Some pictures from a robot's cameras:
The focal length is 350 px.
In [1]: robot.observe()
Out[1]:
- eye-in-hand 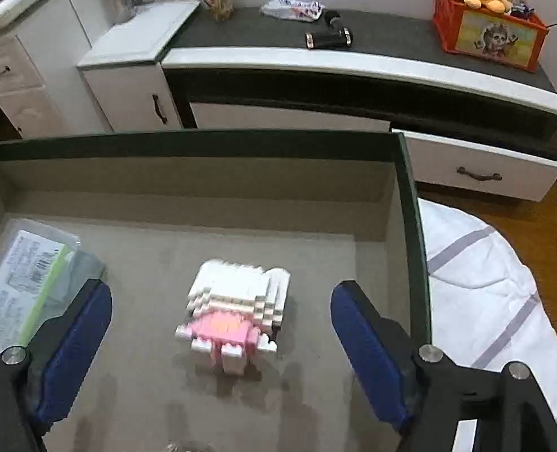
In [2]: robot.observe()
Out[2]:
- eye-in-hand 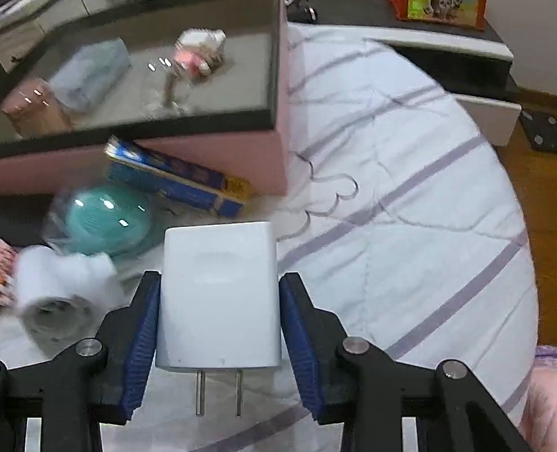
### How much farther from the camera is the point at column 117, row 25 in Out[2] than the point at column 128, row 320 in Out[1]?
5.8 inches

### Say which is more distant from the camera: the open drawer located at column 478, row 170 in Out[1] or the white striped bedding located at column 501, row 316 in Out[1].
the open drawer

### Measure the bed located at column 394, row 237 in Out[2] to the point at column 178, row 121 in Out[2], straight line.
4.9 inches

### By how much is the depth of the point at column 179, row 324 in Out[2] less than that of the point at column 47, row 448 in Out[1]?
1.0 inches

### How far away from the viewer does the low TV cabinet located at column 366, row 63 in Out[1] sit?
31.1 inches

